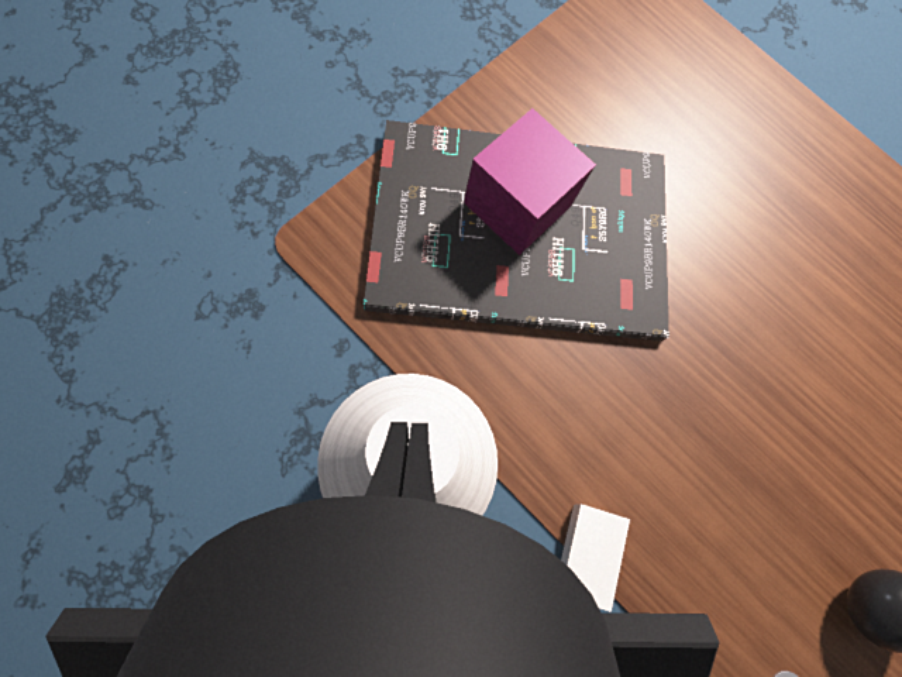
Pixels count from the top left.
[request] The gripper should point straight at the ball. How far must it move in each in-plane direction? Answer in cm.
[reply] 22.2 centimetres right; 16.9 centimetres down
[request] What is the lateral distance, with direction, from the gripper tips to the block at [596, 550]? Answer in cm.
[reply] 8.4 centimetres right
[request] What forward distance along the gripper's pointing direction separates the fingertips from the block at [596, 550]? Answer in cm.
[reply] 11.2 centimetres
